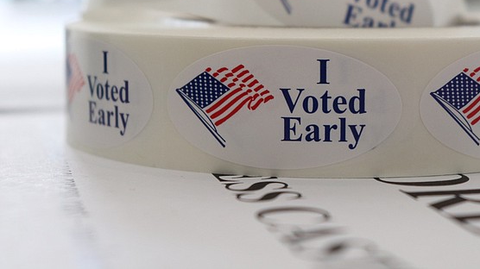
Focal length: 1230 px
What depth would a depth sensor at the camera report for the oval sticker seen at (283, 106)?
27.0 centimetres
Depth to the sticker roll seen at (334, 95), please.
27.0 centimetres
Find the depth of the point at (282, 137).
27.0 centimetres
The point at (378, 94) is how far from the camera?
27.0 centimetres
How much distance separates the camera from the point at (441, 84)?
27.3 centimetres
